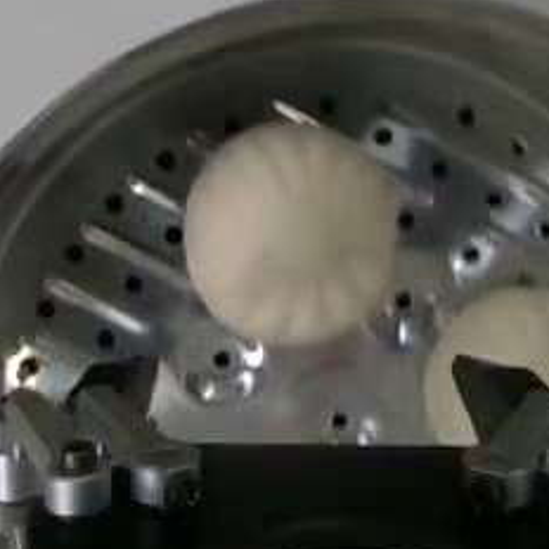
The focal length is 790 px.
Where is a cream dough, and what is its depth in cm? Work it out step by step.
Location: (292, 207)
Endpoints: (291, 124), (291, 344)
Apparent span = 344 - 124 = 220 px
Actual span ≈ 7.4 cm
Distance = focal length · actual span / apparent span = 790 · 7.4 / 220 = 26.6 cm
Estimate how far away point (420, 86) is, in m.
0.295
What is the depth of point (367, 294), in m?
0.260
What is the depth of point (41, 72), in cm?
42.5
